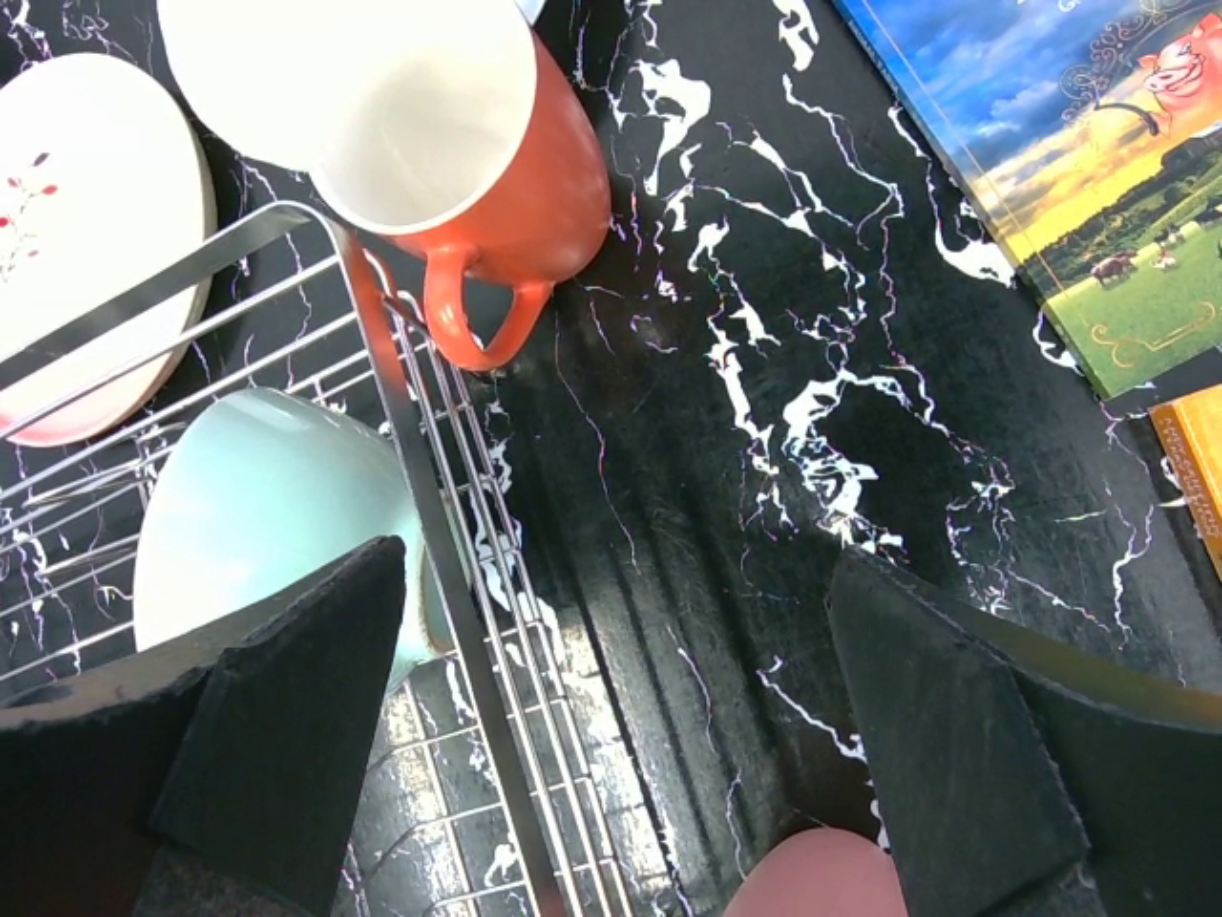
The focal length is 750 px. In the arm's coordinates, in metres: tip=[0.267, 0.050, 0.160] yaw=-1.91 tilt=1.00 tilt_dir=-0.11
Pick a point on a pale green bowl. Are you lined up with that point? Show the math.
Pale green bowl: at (268, 535)
Spot straight below the gripper: (744, 550)
Error right in the picture ≈ -0.099 m
Error up in the picture ≈ 0.006 m
Picture right, in the arm's axes = (cos(yaw), sin(yaw)) = (cos(-1.91), sin(-1.91)) = (-0.333, -0.943)
Picture up, in the arm's axes = (-sin(yaw), cos(yaw)) = (0.943, -0.333)
Move = error right × picture right + error up × picture up = -0.099 × (-0.333, -0.943) + 0.006 × (0.943, -0.333) = (0.039, 0.091) m
New position = tip + move = (0.267, 0.050) + (0.039, 0.091) = (0.306, 0.141) m
Distance to move = √(0.039² + 0.091²) = 0.099 m
Lined up (within 0.02 m)? 0.099 ≥ 0.02, so no
